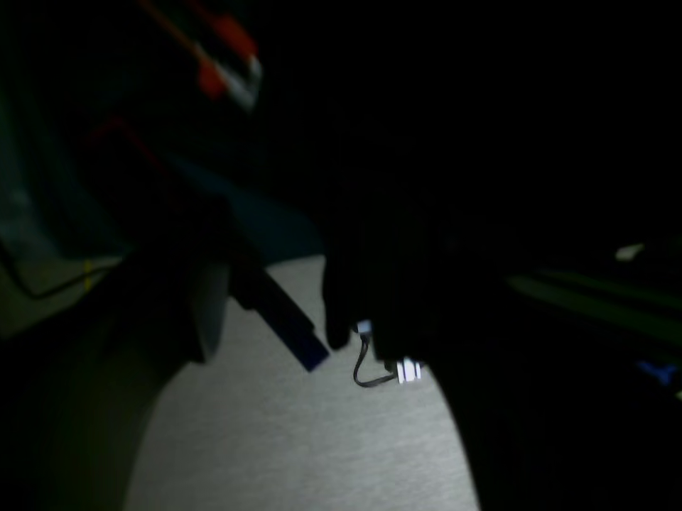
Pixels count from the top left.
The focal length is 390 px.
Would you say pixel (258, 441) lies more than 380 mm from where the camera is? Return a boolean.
True

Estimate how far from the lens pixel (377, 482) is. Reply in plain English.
It's roughly 1000 mm from the lens.

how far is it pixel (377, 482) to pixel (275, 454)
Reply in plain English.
It's about 280 mm.

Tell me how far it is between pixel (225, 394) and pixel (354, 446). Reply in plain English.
Roughly 349 mm in a straight line.

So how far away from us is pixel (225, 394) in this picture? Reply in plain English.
It's roughly 897 mm from the lens.

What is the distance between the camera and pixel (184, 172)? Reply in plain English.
Depth: 170 mm.

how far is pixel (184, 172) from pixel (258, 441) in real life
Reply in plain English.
Somewhere around 914 mm.

